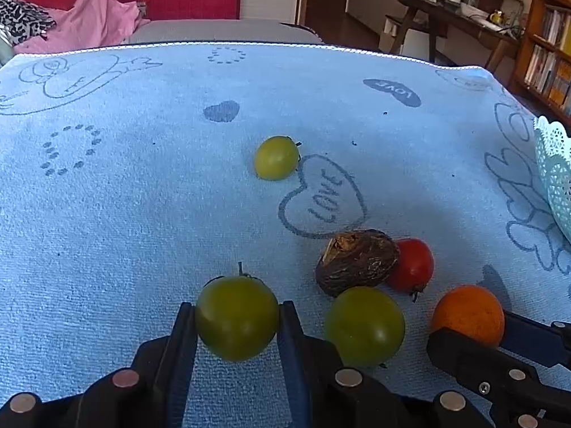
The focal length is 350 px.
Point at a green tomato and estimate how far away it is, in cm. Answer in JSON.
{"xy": [238, 328], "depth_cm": 10.7}
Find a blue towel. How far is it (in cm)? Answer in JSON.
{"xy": [70, 245], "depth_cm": 17.6}
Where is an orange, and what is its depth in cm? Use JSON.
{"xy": [470, 315], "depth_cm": 12.3}
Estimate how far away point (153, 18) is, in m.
2.510
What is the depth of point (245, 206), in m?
0.208
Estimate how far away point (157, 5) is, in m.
2.441
